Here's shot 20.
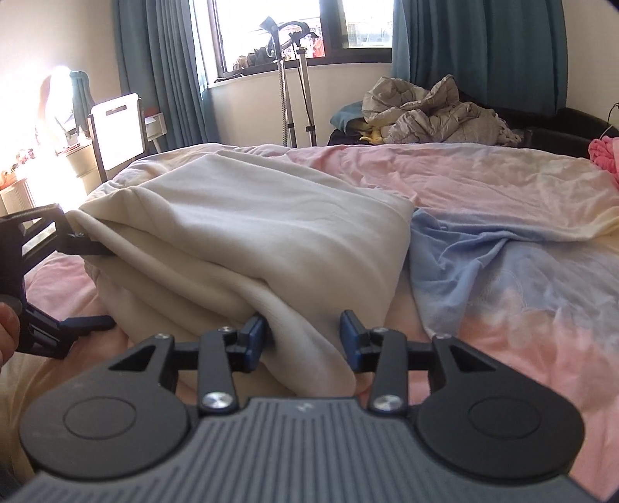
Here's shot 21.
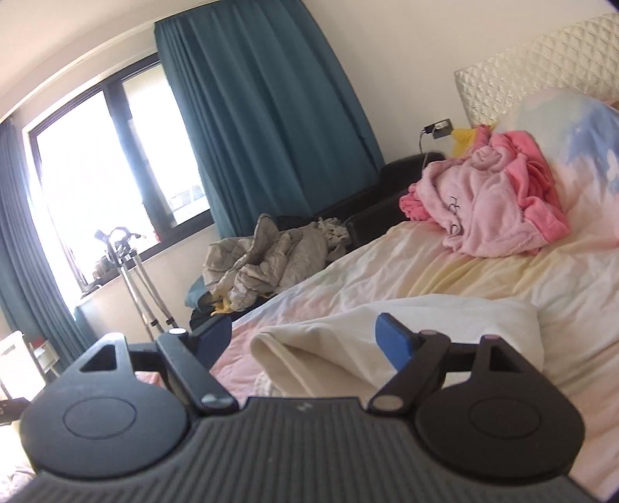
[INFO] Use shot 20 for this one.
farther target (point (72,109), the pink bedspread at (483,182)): Point (72,109)
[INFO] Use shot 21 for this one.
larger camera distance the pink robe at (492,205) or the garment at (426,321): The pink robe
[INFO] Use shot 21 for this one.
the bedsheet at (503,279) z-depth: 0.40 metres
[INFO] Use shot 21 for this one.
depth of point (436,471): 0.03 metres
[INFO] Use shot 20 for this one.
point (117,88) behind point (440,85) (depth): 0.52 metres
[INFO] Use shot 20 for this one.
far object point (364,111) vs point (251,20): Point (251,20)
